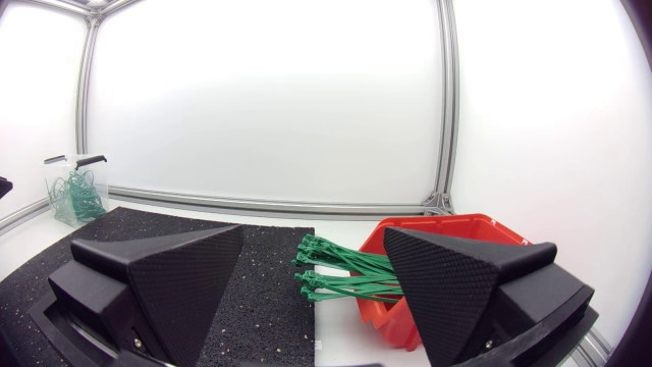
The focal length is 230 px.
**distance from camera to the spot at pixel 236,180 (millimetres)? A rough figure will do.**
I'd say 636 mm.

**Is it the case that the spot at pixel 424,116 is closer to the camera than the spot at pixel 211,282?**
nope

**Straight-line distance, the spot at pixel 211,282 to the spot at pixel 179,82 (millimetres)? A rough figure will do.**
My estimate is 695 mm.

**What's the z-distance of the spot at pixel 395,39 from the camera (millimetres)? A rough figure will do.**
Close to 553 mm.

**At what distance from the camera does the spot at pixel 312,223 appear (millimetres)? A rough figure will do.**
Somewhere near 582 mm.

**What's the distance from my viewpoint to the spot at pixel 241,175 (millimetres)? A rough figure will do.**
The camera is 633 mm from the spot at pixel 241,175.

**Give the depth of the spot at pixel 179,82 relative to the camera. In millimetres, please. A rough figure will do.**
About 571 mm from the camera.

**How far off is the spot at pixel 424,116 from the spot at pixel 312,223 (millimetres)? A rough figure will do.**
431 mm or so.

